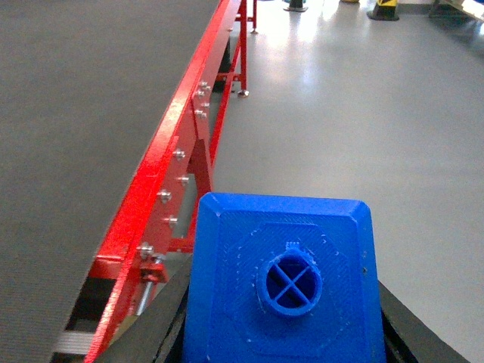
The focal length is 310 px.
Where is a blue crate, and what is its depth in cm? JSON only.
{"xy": [284, 283], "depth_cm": 6.6}
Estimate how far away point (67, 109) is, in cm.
52.6
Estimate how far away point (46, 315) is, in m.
0.273
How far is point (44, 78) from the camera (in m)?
0.610
